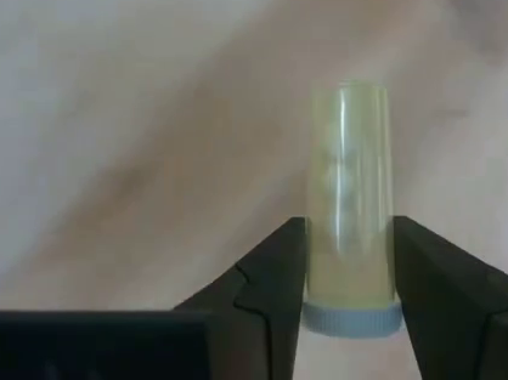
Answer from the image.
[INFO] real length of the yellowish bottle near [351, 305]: 7 centimetres
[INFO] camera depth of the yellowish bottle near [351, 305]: 11 centimetres
